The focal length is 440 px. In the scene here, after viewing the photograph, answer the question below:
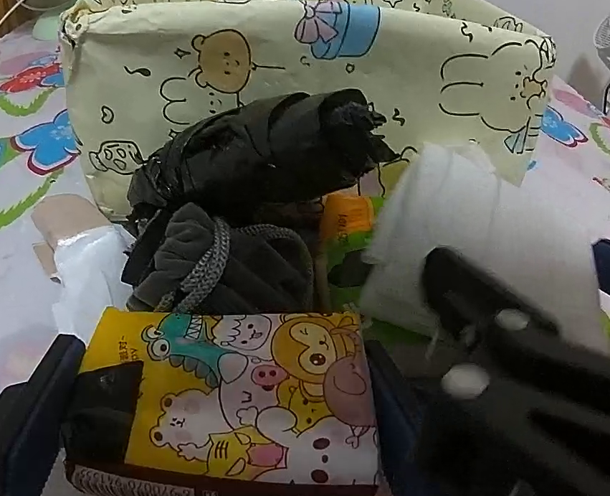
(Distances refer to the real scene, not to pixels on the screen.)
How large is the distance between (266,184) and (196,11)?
6.4 centimetres

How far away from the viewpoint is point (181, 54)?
0.13 metres

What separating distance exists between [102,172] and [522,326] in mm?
157

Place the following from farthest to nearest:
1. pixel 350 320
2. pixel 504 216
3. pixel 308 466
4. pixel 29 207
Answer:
pixel 29 207
pixel 504 216
pixel 350 320
pixel 308 466

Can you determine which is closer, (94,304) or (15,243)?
(94,304)

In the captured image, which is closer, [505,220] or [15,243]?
[505,220]

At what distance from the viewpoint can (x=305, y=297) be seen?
134 mm

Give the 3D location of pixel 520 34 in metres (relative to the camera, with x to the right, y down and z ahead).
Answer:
(0.086, -0.077, 0.140)

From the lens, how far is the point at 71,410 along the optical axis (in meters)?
0.09

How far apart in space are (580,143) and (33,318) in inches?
15.14

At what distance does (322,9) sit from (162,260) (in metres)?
0.09

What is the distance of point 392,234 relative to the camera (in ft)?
0.47

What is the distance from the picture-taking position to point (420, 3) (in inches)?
10.12

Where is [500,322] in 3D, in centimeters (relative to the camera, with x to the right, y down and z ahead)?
(4.0, 1.5, 8.2)

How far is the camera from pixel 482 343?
0.08m

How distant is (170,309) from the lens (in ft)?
0.37

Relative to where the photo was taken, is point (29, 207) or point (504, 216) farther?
point (29, 207)

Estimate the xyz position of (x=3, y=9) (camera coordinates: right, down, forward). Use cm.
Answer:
(-43.2, -35.8, 47.0)

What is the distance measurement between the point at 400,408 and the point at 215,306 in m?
0.06

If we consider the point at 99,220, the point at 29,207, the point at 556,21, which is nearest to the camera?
the point at 99,220

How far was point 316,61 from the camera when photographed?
140 millimetres

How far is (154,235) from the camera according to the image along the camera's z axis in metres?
0.12

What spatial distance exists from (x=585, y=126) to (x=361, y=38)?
12.34 inches
